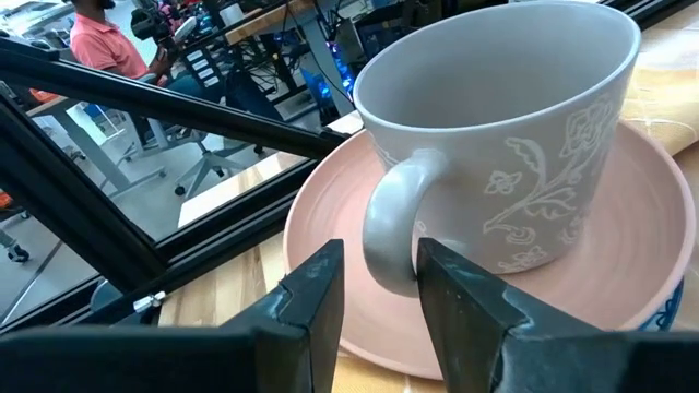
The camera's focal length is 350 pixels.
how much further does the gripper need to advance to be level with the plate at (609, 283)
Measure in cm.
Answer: roughly 2.1 centimeters
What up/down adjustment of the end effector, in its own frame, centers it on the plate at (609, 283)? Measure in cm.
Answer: 2.5 centimeters down
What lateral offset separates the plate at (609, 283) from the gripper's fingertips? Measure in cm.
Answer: 9.3 centimeters to the right
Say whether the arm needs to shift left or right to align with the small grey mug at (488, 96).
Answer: right
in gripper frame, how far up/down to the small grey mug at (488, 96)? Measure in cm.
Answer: 4.2 centimeters up
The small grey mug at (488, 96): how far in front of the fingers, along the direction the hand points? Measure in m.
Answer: roughly 0.069 meters
